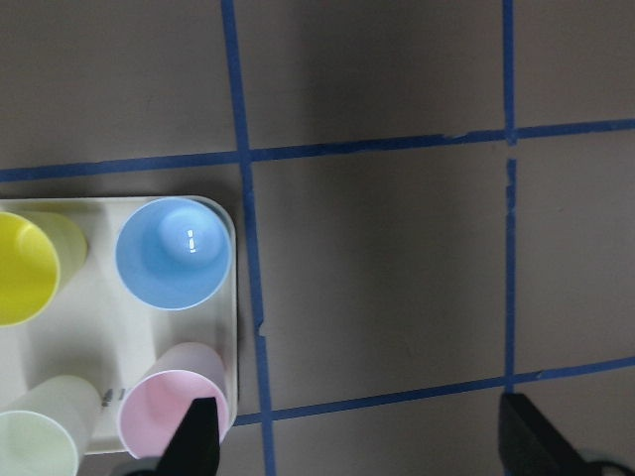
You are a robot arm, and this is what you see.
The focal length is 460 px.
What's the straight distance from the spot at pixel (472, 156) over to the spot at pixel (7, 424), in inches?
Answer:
About 16.7 in
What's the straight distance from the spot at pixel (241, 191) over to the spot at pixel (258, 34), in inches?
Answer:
About 5.1 in
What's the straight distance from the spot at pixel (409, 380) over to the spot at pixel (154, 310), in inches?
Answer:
About 9.7 in
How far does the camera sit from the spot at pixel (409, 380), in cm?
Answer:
About 44.6 cm
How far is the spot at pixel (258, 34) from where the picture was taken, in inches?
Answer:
About 14.8 in
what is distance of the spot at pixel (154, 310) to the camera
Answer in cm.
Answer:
About 39.7 cm
